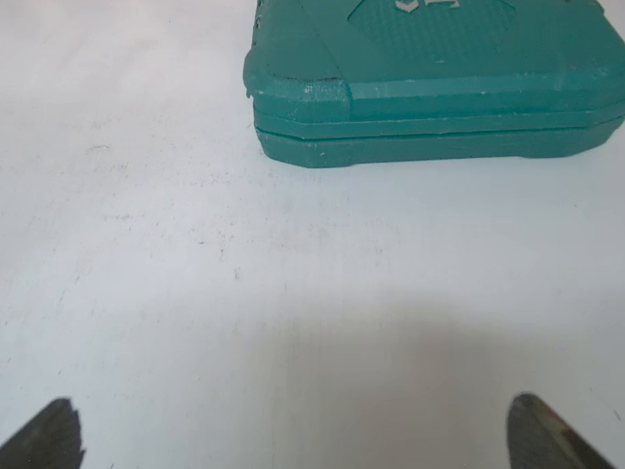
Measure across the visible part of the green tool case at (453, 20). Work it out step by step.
True size ≈ 18.5 cm
Edge pixels: (253, 29), (603, 14)
Size in the image = √((603 − 253)² + (29 − 14)²) = 350 px
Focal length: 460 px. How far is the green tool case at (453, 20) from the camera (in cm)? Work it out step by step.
Depth = focal length × true size ÷ size in the image = 460 × 18.5 ÷ 350 = 24.3 cm
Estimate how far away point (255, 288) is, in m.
0.21
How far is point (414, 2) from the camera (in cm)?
25.4
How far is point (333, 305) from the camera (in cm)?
20.4
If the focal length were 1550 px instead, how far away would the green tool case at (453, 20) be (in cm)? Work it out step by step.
Depth = focal length × true size ÷ size in the image = 1550 × 18.5 ÷ 350 = 81.9 cm
